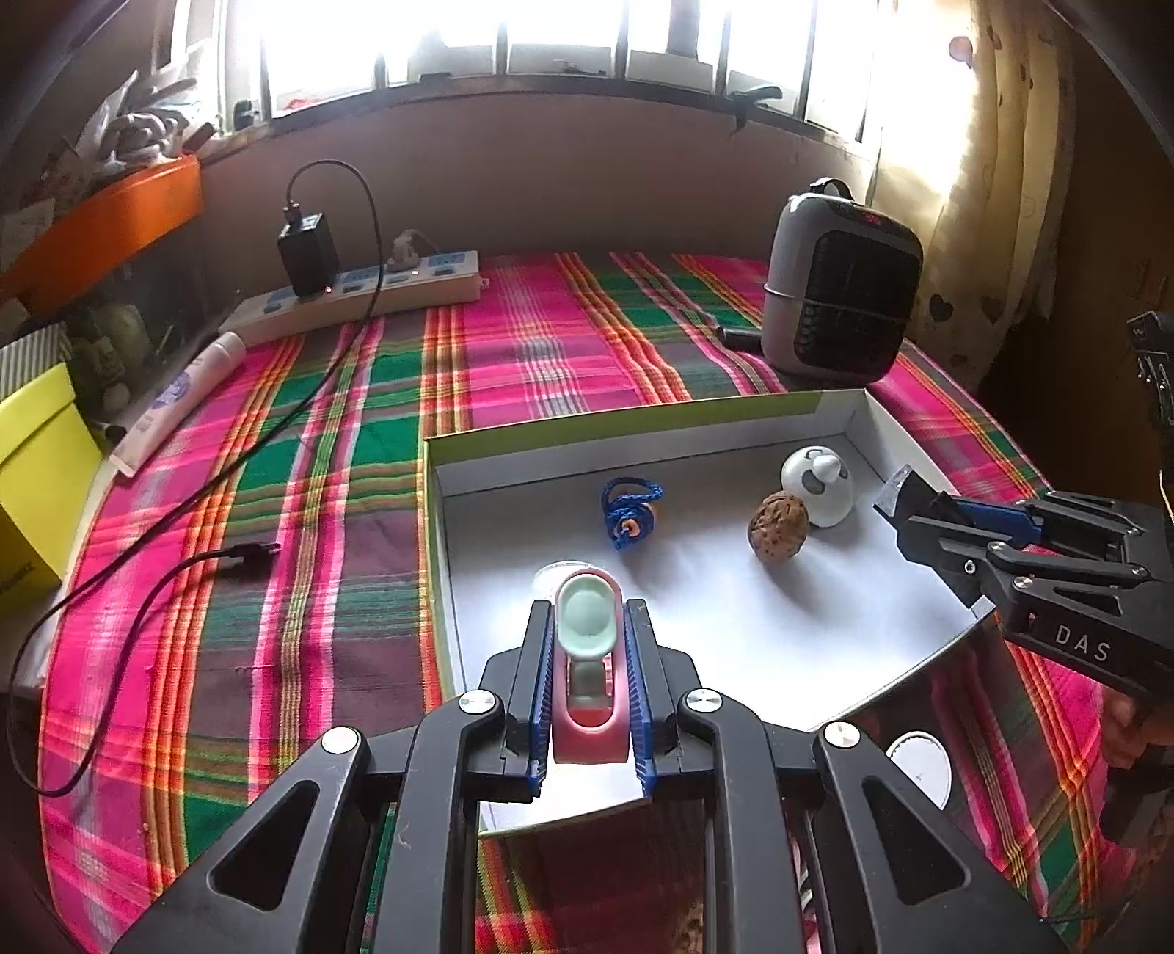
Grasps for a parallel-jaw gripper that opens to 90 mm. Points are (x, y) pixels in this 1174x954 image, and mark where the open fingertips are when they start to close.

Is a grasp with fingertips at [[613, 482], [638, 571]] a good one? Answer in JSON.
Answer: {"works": true}

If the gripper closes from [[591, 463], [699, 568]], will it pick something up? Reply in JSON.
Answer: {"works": false, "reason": "blocked"}

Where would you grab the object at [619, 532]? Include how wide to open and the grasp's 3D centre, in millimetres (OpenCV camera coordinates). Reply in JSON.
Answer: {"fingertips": [[575, 511], [681, 530]], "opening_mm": 46, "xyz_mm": [17, 9, 190]}

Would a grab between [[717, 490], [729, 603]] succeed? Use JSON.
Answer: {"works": false, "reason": "slips"}

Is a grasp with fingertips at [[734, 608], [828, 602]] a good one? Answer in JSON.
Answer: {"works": false, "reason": "misses"}

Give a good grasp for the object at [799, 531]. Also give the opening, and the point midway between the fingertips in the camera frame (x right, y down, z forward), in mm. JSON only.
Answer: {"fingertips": [[725, 518], [814, 571]], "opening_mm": 46, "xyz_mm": [78, 20, 182]}

